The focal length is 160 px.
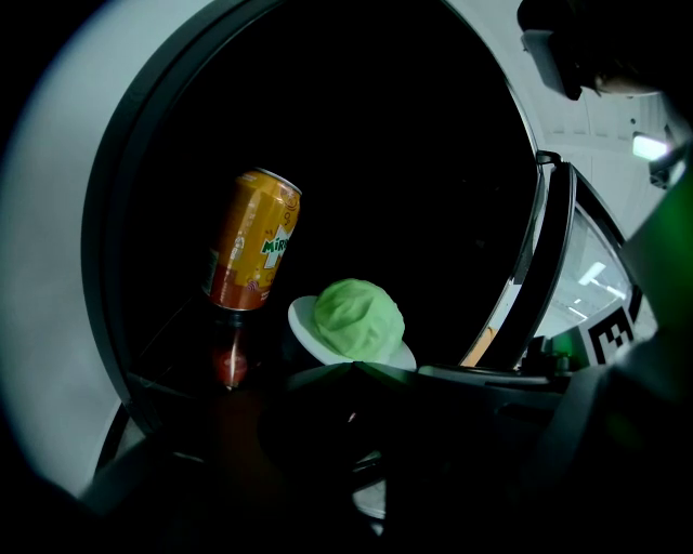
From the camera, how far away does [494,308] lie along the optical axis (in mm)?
178

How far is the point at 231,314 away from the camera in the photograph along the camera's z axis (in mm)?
110

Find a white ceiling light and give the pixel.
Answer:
(650,145)

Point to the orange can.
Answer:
(252, 240)

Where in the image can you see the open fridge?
(380,161)
